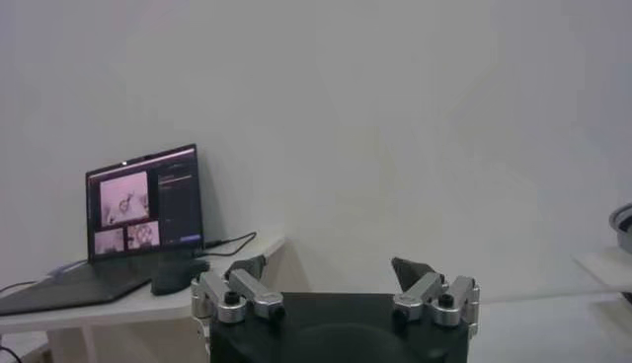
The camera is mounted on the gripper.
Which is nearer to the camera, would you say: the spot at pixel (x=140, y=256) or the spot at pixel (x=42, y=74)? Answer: the spot at pixel (x=140, y=256)
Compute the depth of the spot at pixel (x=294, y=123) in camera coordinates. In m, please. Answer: 0.741 m
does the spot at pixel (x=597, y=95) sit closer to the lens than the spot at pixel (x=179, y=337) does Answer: yes
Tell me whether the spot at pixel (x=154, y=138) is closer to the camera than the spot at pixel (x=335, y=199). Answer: no
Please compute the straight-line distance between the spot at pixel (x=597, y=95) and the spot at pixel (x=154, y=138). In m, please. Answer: 0.974 m
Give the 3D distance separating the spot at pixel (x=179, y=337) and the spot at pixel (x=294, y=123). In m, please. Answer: 0.669 m
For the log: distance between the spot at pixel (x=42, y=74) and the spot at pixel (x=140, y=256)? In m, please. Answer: 0.640 m
